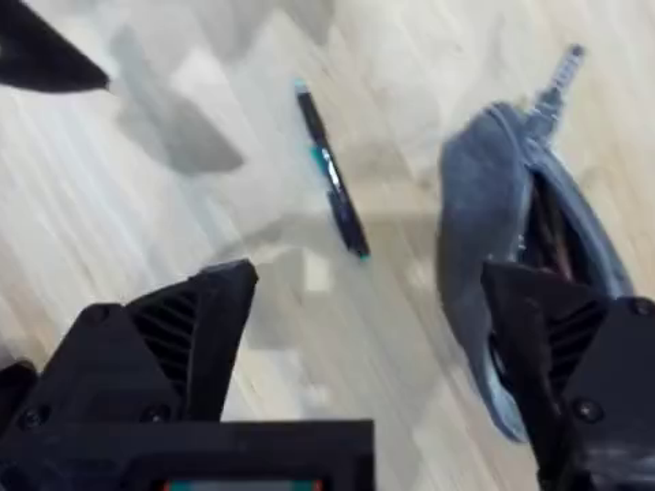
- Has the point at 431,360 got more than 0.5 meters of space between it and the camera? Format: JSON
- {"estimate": false}
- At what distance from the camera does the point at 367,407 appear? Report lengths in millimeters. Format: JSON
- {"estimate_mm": 393}
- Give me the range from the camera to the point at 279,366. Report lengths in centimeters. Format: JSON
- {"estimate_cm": 39.1}
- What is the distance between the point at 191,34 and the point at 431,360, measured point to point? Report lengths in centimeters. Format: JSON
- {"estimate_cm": 30.5}
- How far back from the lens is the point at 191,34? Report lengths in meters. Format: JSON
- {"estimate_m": 0.371}
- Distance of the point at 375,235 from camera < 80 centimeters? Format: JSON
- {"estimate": true}
